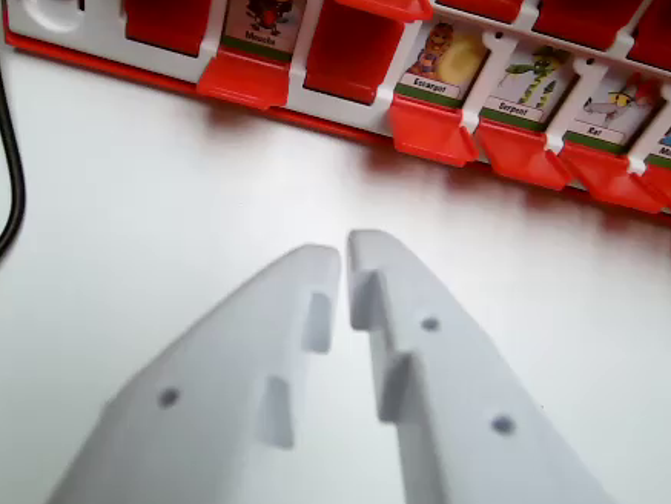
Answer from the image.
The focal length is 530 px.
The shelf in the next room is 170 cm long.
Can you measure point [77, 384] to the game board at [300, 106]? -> It's about 0.123 m.
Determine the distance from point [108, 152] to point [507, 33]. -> That's roughly 0.142 m.
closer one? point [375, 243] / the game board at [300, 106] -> Point [375, 243] is in front.
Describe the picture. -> A gripper's two pale jaws point across a white surface towards a game board with flip-up frames holding illustrated cards.
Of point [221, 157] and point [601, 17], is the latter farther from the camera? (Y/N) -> N
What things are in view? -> A red and white game board with picture cards, a pale gripper, a black cable and a white surface are in view.
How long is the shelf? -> The shelf is 170 cm long.
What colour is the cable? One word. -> Black
